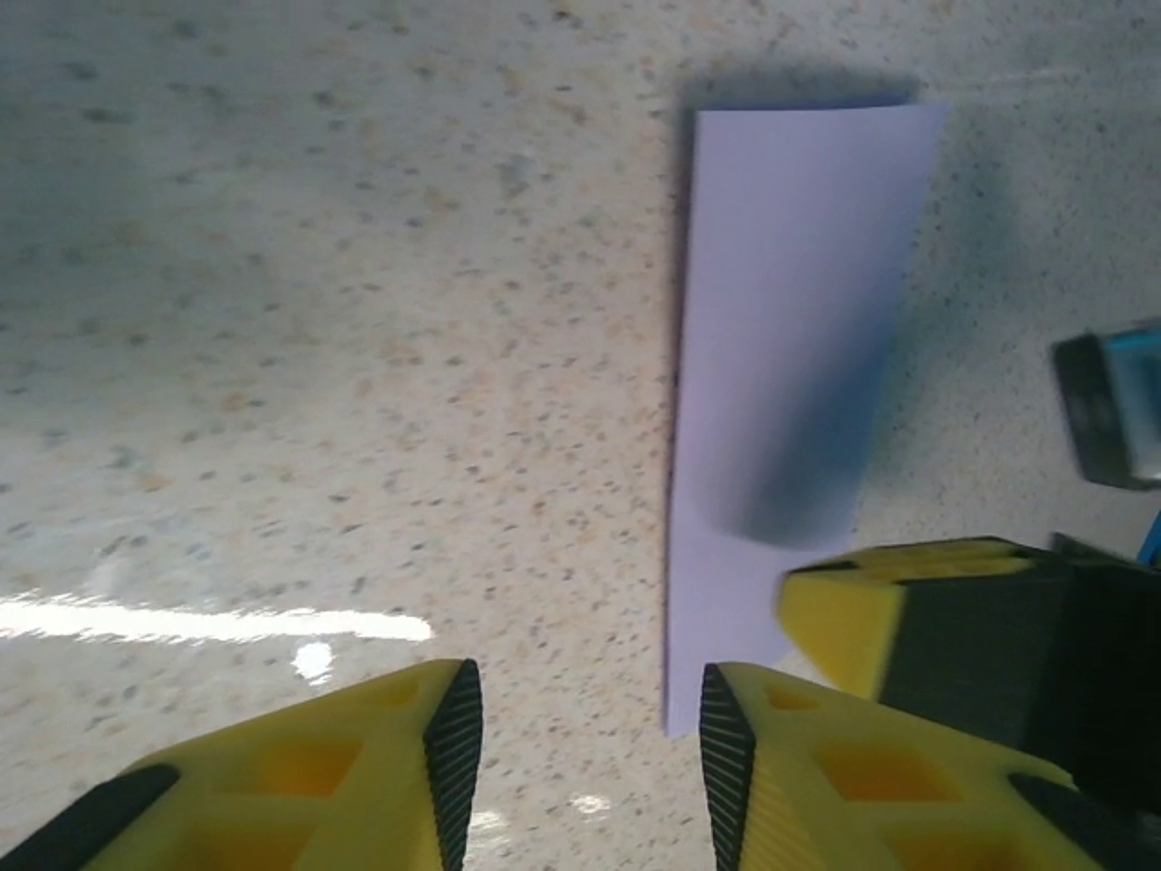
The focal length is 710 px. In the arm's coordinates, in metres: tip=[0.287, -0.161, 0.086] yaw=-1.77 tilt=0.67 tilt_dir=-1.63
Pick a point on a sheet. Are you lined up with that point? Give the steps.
Sheet: at (800, 274)
Going straight down, the gripper lands at: (370, 488)
Gap right in the picture ~ 0.134 m
Gap up in the picture ~ 0.031 m
Picture right, in the arm's axes = (cos(yaw), sin(yaw)) = (cos(-1.77), sin(-1.77)) = (-0.198, -0.980)
Picture up, in the arm's axes = (-sin(yaw), cos(yaw)) = (0.980, -0.198)
Move = gap right * picture right + gap up * picture up = 0.134 * (-0.198, -0.980) + 0.031 * (0.980, -0.198) = (0.004, -0.137) m
Goal = tip + move = (0.287, -0.161) + (0.004, -0.137) = (0.291, -0.298) m
Length of the move = sqrt(0.004**2 + (-0.137)**2) = 0.137 m
Lined up (within 0.02 m)? 0.137 >= 0.02, so no
